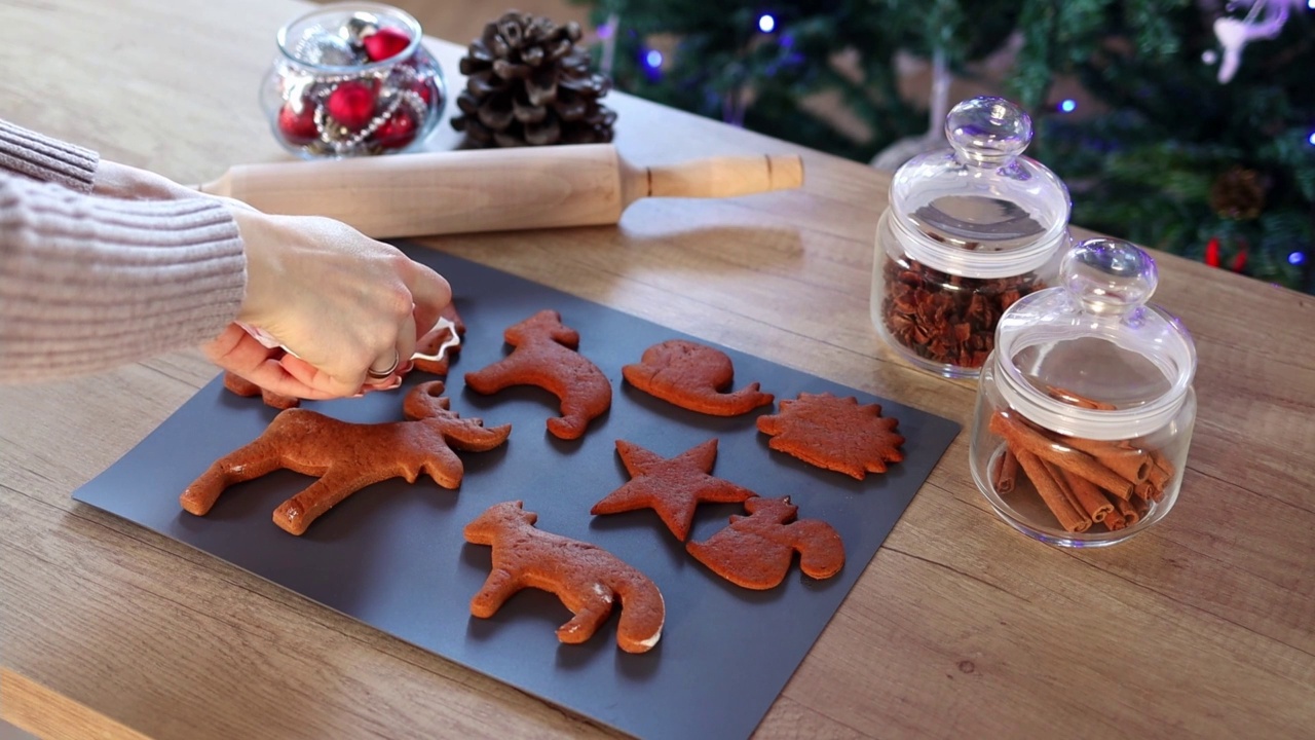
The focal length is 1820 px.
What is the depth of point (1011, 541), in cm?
86.4
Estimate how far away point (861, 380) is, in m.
0.96
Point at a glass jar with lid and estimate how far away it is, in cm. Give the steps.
Position in the image: (1085, 404)
Endpoints: (1061, 544), (1114, 242)
Apparent size = sqrt((1114 - 1061)**2 + (544 - 242)**2) = 307 px
Physical size ~ 14.2 cm
Depth = focal length * physical size / apparent size = 1820 * 14.2 / 307 = 84.2 cm
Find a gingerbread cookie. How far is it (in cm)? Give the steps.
Position in the image: (350, 454)
Endpoints: (179, 500), (511, 426)
Apparent size = sqrt((511 - 179)**2 + (500 - 426)**2) = 340 px
Physical size ~ 16.5 cm
Depth = focal length * physical size / apparent size = 1820 * 16.5 / 340 = 88.3 cm
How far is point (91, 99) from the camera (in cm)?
115.5
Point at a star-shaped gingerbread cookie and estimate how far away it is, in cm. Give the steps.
Position in the image: (670, 485)
Endpoints: (593, 505), (752, 491)
Apparent size = sqrt((752 - 593)**2 + (505 - 491)**2) = 160 px
Physical size ~ 7.7 cm
Depth = focal length * physical size / apparent size = 1820 * 7.7 / 160 = 87.6 cm
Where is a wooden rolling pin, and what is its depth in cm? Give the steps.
Position in the image: (489, 186)
Endpoints: (205, 191), (799, 181)
Apparent size = sqrt((799 - 205)**2 + (191 - 181)**2) = 594 px
Physical size ~ 34.0 cm
Depth = focal length * physical size / apparent size = 1820 * 34.0 / 594 = 104.2 cm
